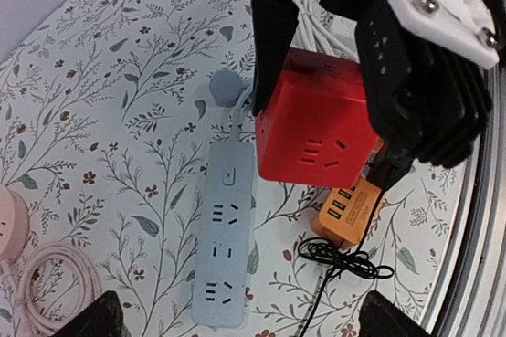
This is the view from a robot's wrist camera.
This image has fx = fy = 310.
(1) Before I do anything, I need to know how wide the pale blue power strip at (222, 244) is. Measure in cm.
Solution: About 4.3 cm.
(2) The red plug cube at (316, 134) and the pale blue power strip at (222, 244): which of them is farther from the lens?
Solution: The pale blue power strip.
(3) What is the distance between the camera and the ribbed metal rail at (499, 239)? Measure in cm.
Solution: About 26.7 cm.
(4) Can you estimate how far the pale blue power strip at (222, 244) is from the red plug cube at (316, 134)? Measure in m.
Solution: About 0.152 m.
